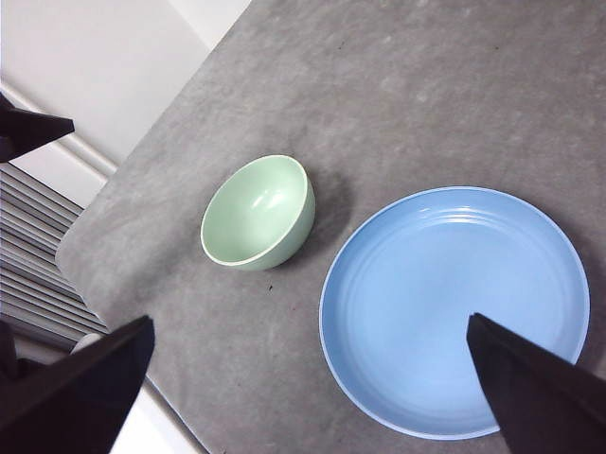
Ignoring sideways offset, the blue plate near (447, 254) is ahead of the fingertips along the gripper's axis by 0.22 meters.
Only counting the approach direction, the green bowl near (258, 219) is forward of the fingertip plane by 0.37 meters.
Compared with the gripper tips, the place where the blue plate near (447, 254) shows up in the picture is higher.
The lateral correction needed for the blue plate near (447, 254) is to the right.
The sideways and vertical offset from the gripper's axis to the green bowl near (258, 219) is 0.06 meters to the left and 0.11 meters down.
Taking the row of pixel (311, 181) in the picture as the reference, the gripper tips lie below it.
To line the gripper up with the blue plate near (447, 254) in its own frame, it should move 0.11 meters to the right and 0.08 meters down.
